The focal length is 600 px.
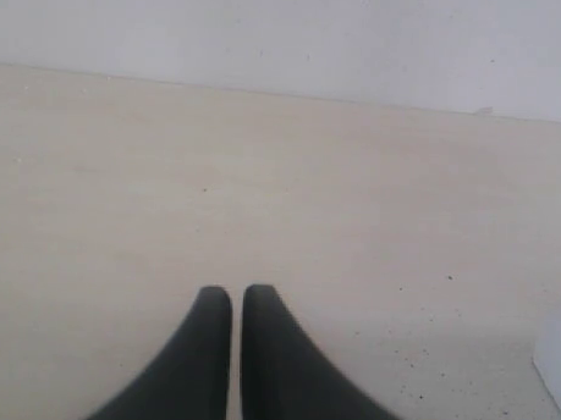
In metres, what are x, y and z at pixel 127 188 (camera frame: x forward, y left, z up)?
(0.481, 0.124, 0.017)

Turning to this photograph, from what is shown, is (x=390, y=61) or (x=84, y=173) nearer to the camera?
(x=84, y=173)

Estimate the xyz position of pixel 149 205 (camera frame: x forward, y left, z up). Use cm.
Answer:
(46.7, 10.3, 0.3)

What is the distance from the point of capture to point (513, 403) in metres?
0.365

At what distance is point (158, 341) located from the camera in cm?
35.5

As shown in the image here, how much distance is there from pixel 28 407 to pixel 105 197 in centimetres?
19.6

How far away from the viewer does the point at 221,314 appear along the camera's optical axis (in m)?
0.102

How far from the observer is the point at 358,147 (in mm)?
609

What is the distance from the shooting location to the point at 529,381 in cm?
38.2

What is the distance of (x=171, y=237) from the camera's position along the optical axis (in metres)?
0.439

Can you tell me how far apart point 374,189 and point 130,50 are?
12.16 inches

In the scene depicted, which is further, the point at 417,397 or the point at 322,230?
the point at 322,230

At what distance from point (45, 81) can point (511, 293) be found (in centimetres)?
49.0

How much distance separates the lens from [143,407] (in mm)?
71

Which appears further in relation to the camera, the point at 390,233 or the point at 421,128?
the point at 421,128

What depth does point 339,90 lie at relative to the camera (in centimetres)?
69.3

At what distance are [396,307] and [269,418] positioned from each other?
0.357 meters

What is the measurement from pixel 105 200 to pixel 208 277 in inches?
4.54

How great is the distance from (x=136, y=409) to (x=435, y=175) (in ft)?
1.785

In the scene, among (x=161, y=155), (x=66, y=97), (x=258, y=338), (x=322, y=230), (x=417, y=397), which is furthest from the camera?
(x=66, y=97)

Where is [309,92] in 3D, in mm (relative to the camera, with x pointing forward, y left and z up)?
(690, -33, 135)

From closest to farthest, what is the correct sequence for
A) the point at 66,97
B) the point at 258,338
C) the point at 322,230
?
the point at 258,338 → the point at 322,230 → the point at 66,97

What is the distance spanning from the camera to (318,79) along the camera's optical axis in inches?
26.87
